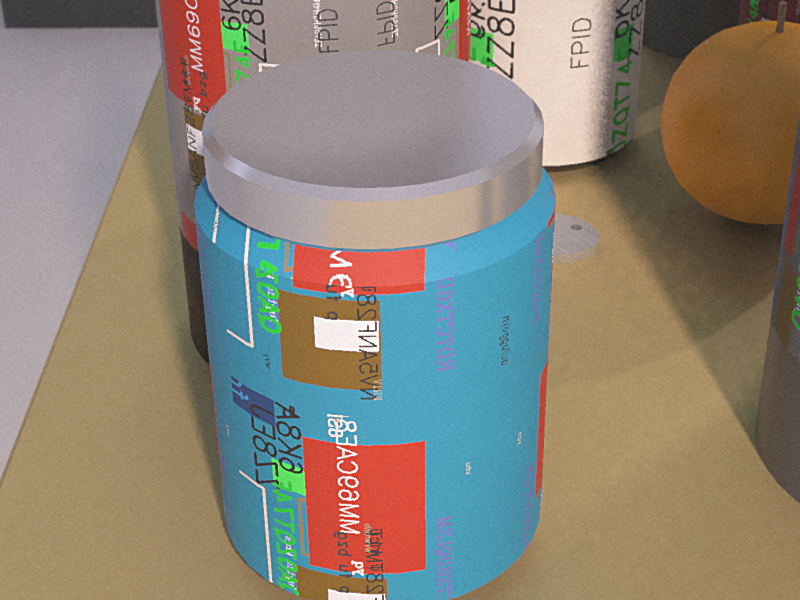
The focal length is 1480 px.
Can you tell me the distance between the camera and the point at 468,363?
1.051ft

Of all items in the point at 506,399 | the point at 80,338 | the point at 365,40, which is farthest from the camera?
the point at 80,338

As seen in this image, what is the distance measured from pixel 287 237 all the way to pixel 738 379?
186mm

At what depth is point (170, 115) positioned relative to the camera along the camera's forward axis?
41.8 centimetres

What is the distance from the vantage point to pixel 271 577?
1.178 feet

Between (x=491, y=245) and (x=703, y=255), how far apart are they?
8.17 inches

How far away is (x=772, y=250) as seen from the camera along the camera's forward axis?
505 mm

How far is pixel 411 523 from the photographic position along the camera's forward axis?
0.338 meters

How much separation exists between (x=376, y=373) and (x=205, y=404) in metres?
0.130

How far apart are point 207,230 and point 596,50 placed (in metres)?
0.246

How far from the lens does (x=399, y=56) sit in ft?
1.165

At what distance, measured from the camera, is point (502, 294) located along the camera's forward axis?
0.317 meters

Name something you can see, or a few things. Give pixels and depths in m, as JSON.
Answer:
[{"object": "jar", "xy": [377, 321], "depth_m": 0.308}]

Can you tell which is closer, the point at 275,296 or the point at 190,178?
the point at 275,296

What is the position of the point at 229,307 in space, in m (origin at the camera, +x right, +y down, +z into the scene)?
(-0.037, 0.002, 0.324)

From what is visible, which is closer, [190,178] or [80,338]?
[190,178]

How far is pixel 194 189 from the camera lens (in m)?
0.417

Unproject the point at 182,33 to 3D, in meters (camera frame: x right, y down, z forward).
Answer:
(-0.057, -0.070, 0.391)
